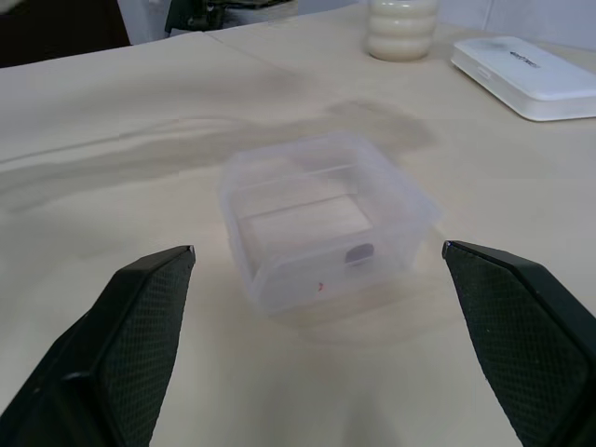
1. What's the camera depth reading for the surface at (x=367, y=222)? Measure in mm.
241
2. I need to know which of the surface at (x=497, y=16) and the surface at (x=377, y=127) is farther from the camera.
surface at (x=497, y=16)
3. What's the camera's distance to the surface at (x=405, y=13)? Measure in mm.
458
